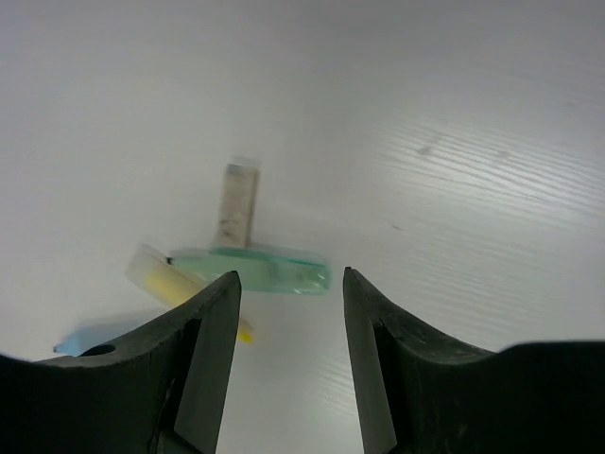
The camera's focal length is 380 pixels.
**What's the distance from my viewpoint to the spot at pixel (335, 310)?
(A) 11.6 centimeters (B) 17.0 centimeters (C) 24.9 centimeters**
(C) 24.9 centimeters

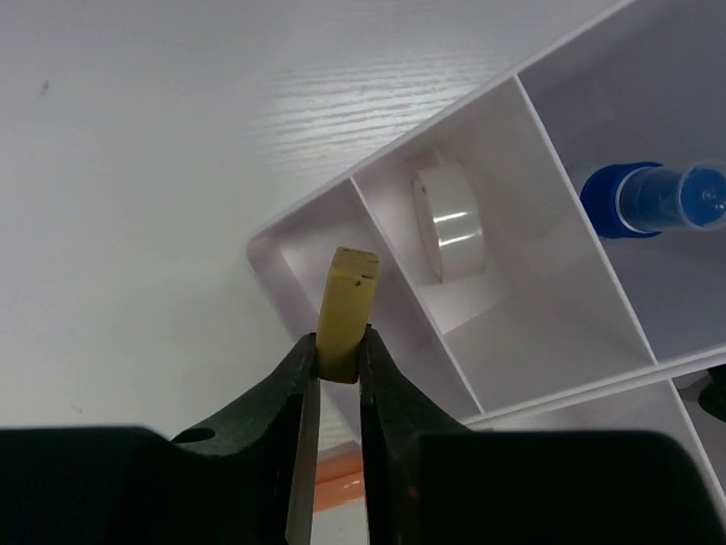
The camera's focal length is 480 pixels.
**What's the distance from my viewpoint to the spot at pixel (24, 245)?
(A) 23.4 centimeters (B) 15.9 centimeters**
(A) 23.4 centimeters

